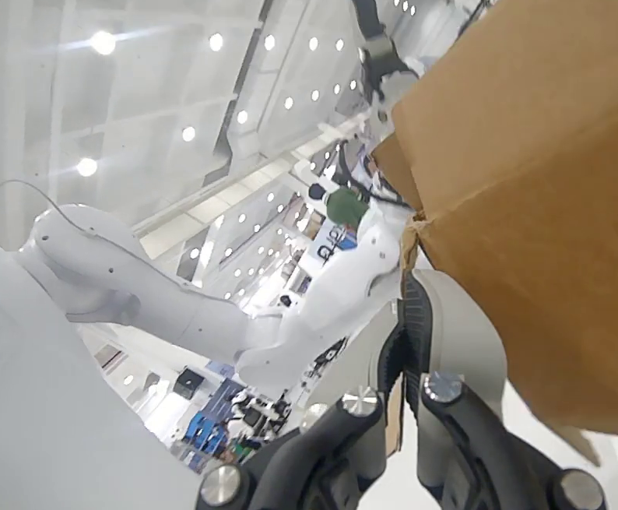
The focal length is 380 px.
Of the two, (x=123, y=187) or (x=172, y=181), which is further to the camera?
(x=172, y=181)

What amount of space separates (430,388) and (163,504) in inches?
13.80

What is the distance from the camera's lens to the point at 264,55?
651.6cm

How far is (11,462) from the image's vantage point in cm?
28.4

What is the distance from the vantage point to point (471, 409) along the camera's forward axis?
0.072 meters

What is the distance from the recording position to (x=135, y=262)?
0.504m

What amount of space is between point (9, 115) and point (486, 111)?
4.834 metres

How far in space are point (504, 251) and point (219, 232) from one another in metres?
6.967

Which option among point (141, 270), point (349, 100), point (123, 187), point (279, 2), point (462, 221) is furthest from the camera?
point (349, 100)

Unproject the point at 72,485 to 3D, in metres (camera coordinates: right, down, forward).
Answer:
(-0.185, 0.179, 0.305)

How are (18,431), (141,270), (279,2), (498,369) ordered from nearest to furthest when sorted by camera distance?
1. (498,369)
2. (18,431)
3. (141,270)
4. (279,2)

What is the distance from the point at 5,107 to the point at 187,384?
12.692 ft

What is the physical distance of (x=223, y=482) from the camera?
7.1cm

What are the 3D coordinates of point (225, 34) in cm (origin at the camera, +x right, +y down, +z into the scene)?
(-107.4, -299.6, 568.1)

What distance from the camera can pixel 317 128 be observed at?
767.1 cm

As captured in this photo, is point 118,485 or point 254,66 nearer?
point 118,485

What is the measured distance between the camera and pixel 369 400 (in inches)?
3.15

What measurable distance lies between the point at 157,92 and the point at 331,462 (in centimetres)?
590.2

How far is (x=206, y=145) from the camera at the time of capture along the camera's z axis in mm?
6484

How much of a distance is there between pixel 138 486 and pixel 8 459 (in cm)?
10.1

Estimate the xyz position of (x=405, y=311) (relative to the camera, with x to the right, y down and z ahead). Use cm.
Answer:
(3.1, 1.7, 11.2)

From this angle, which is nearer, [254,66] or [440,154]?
[440,154]

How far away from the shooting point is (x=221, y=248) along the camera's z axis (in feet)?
22.972
